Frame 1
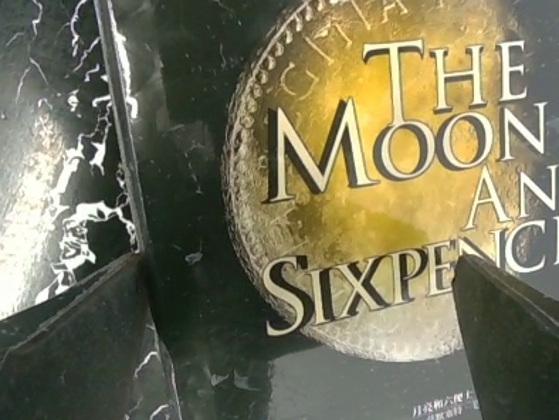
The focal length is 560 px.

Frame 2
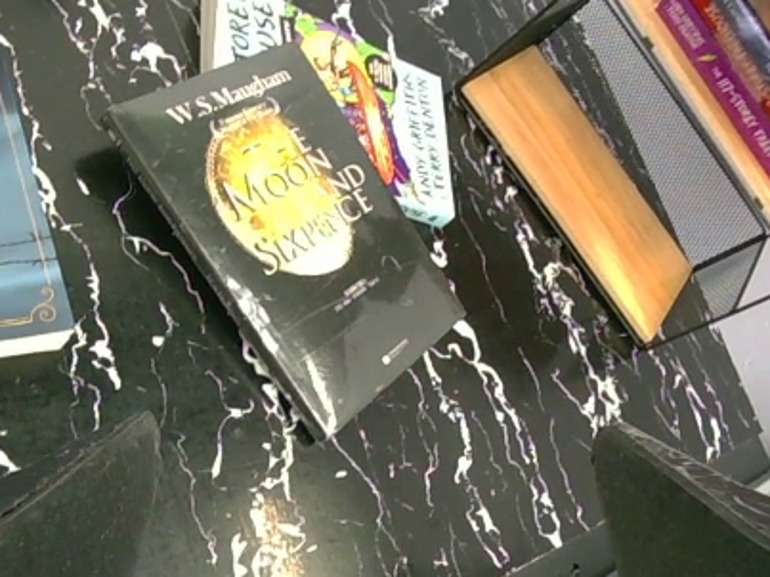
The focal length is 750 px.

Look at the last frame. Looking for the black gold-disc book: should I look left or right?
Left.
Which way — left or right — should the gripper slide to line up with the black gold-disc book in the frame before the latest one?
Right.
